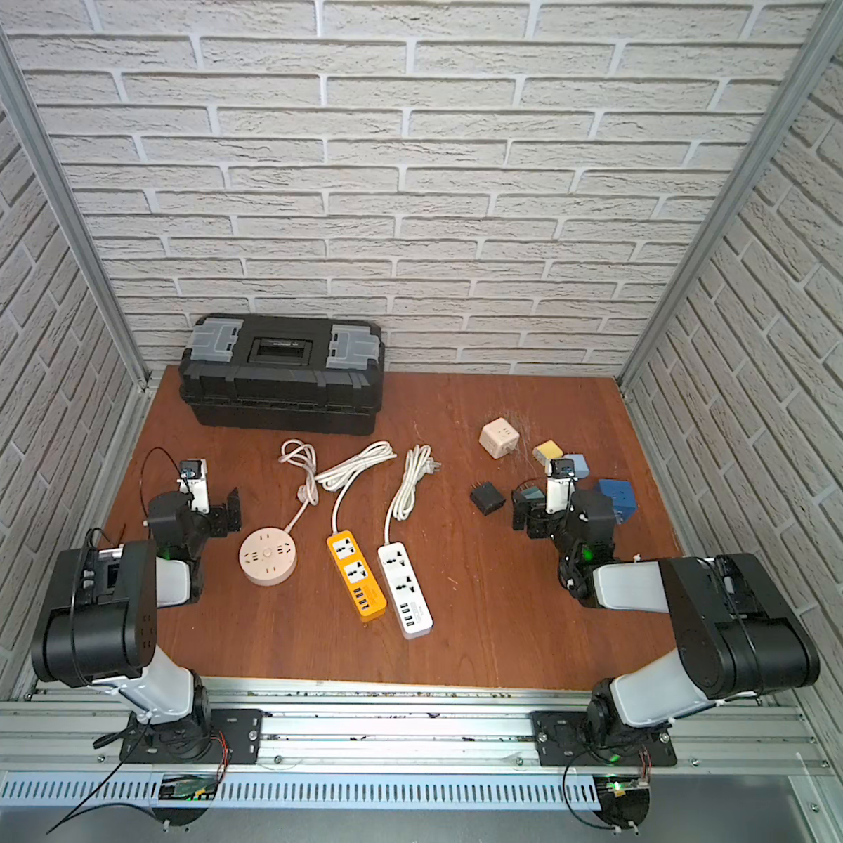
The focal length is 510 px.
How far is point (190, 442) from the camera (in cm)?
110.9
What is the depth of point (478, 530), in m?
0.977
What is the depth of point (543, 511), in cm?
85.9
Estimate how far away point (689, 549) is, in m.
1.008
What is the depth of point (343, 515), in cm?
99.5
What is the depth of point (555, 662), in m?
0.835
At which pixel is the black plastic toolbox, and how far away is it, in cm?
(276, 374), 100.0 cm
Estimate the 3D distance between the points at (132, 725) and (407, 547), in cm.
51.3
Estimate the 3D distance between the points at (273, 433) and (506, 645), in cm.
62.2
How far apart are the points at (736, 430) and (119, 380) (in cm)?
127.1
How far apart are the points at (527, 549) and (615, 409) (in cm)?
45.3
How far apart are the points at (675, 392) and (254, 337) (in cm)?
90.3
